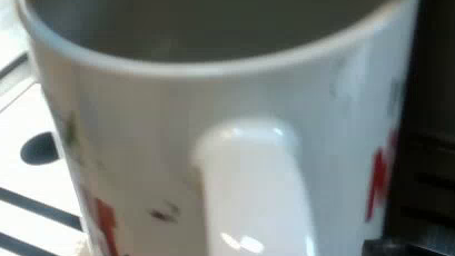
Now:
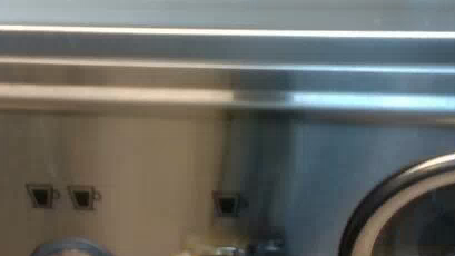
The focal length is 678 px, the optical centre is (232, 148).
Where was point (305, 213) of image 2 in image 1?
out of view
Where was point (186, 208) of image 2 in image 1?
out of view
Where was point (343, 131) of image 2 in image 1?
out of view
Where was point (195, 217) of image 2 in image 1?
out of view
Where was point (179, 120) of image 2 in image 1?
out of view
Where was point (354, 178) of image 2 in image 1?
out of view
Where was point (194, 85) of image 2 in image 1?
out of view
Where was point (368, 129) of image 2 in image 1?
out of view
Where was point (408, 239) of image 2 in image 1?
out of view
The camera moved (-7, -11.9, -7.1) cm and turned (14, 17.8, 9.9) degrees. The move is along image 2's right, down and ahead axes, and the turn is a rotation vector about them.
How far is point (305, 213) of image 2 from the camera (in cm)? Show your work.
Same point in image 1: out of view, so can't triangulate
Estimated depth: about 12.3 cm
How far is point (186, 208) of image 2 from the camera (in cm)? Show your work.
Same point in image 1: out of view, so can't triangulate
Estimated depth: about 12.5 cm
